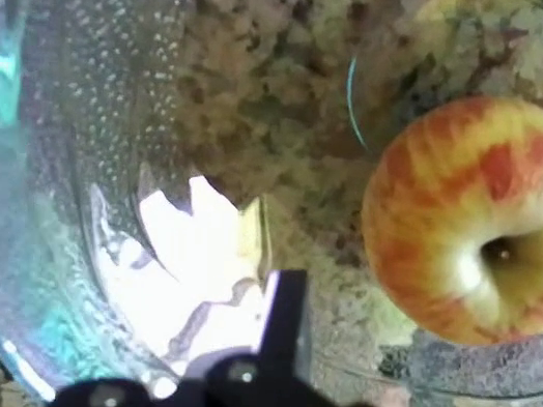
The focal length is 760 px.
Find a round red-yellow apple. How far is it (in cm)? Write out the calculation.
Position in the image: (490, 213)
Opposite edges: (439, 108), (533, 334)
Apparent size = sqrt((533 - 439)^2 + (334 - 108)^2) = 245 px
Actual size: about 7.8 cm
Depth = focal length * actual size / apparent size = 760 * 7.8 / 245 = 24.2 cm
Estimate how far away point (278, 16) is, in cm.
26.1
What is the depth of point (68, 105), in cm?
21.1
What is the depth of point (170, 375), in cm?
27.1
